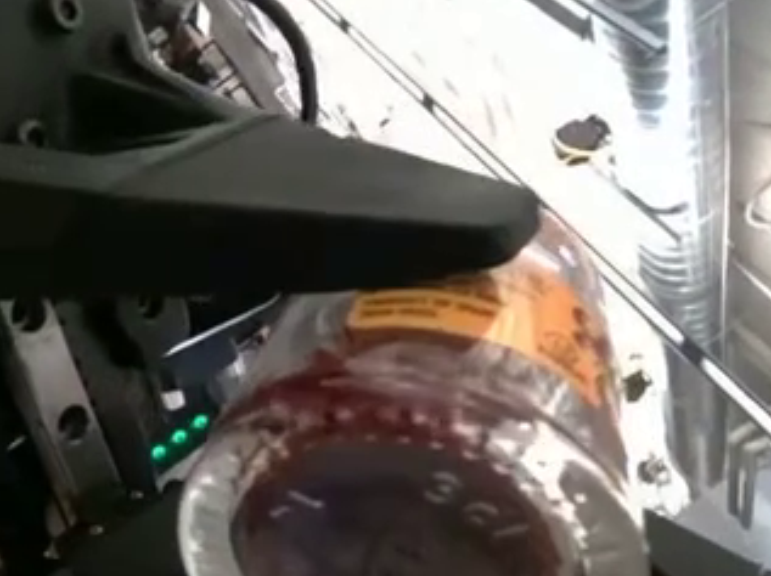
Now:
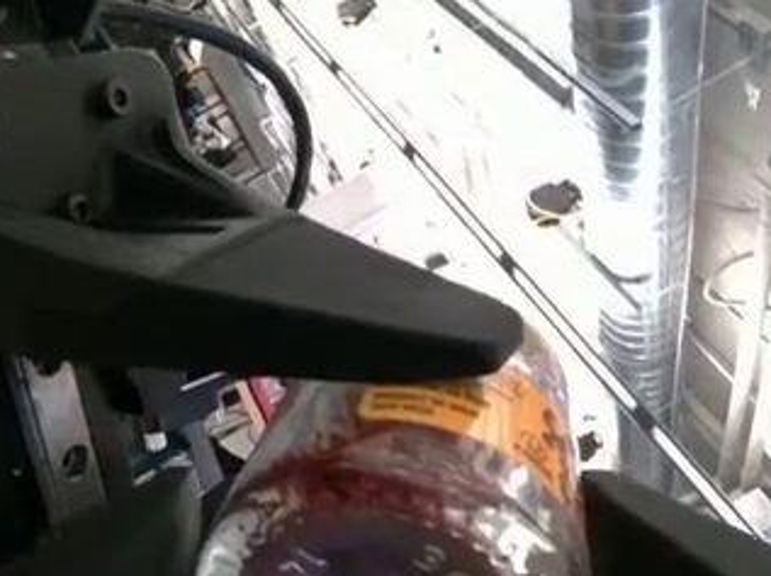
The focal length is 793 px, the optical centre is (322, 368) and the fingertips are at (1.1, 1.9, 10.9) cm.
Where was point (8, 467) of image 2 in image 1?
[8, 437]
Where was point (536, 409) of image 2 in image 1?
[563, 307]
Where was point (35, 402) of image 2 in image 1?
[21, 362]
